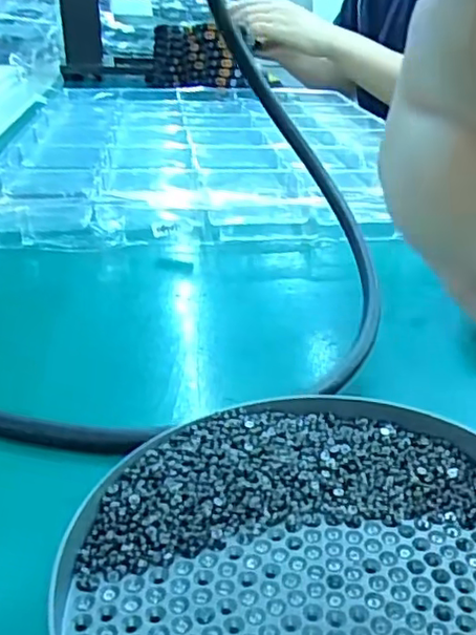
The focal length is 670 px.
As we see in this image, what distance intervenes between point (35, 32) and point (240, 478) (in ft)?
3.05

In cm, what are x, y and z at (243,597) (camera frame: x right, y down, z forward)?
(0.1, 6.0, 14.3)

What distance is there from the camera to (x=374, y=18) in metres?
1.28

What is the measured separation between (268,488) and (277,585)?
0.087 ft

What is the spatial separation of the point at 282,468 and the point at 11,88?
0.80 m

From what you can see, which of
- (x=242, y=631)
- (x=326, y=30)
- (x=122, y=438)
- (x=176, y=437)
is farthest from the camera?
(x=326, y=30)

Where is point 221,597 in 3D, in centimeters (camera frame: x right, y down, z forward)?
(-0.3, 6.0, 14.3)

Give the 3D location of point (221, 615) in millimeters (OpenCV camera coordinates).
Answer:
(-3, 62, 140)

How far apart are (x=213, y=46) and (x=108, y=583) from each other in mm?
712

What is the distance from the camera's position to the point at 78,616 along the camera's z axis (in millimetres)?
141

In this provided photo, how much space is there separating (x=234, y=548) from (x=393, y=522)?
0.129ft

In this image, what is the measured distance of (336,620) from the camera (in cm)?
13.7

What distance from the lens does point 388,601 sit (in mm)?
140

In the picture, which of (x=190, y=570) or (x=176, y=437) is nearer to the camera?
(x=190, y=570)

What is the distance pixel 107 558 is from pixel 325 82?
0.92 m

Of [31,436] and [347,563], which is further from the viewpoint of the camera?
[31,436]

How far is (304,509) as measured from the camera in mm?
164

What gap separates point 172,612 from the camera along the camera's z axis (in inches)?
5.54

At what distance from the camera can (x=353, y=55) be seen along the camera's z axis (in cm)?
90.6

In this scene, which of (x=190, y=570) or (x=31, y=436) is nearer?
(x=190, y=570)

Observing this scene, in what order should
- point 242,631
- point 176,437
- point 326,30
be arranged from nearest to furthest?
point 242,631 → point 176,437 → point 326,30

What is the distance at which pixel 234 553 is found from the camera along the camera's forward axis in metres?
0.15

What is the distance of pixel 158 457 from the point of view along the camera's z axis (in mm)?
170
